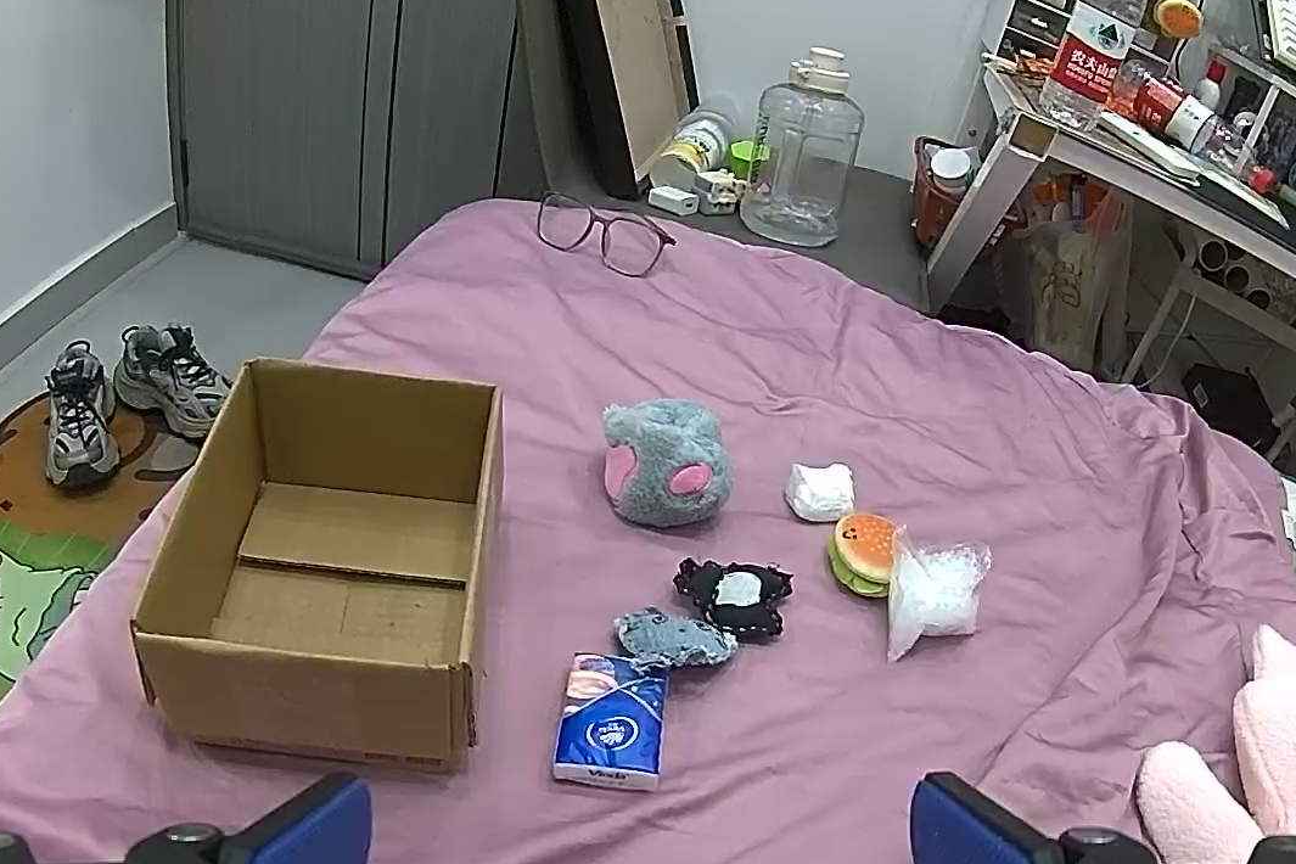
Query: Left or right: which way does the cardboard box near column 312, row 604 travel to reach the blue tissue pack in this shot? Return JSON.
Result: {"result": "right"}
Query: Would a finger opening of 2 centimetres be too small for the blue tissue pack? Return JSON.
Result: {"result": true}
